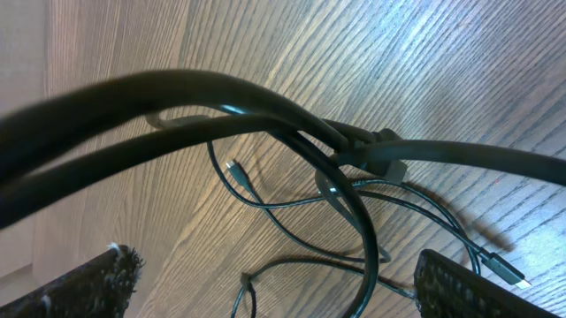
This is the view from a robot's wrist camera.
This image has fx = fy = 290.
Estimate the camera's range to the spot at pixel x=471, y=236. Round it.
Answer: 23 cm
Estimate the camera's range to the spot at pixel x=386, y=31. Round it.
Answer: 21 cm
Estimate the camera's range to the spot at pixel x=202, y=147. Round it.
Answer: 35 cm
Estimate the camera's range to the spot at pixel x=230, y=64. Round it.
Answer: 29 cm
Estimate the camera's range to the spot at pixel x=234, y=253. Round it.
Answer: 37 cm
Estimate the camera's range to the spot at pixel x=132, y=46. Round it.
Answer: 36 cm
